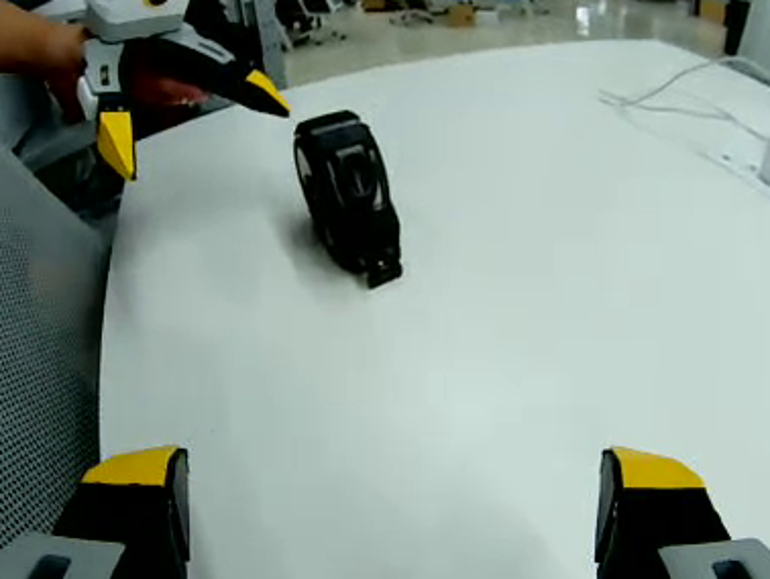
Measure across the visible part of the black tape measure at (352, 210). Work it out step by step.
Physical size ≈ 10.8 cm
Edges: (326, 117), (374, 285)
Size in the image = √((374 − 326)² + (285 − 117)²) = 175 px
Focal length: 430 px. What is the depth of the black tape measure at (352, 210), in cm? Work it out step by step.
Depth = focal length × physical size ÷ size in the image = 430 × 10.8 ÷ 175 = 26.5 cm
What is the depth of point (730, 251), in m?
0.245
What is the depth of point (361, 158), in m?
0.245
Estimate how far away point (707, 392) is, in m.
0.171
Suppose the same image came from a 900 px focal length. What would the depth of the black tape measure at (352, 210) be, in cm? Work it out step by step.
Depth = focal length × physical size ÷ size in the image = 900 × 10.8 ÷ 175 = 55.5 cm
